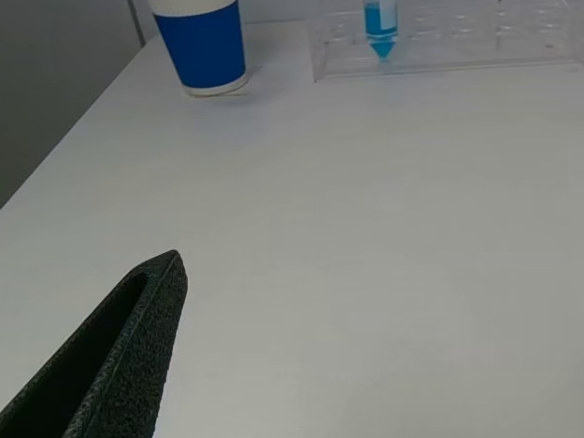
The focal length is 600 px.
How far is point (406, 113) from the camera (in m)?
0.46
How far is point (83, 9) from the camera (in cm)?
71.2
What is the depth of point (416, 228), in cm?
35.4
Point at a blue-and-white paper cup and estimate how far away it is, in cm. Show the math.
Location: (195, 7)
Endpoints: (161, 34), (240, 25)
Size in pixels = √((240 − 161)² + (34 − 25)²) = 80 px
Physical size ≈ 6.3 cm
Depth = focal length × physical size / size in pixels = 600 × 6.3 / 80 = 47.2 cm
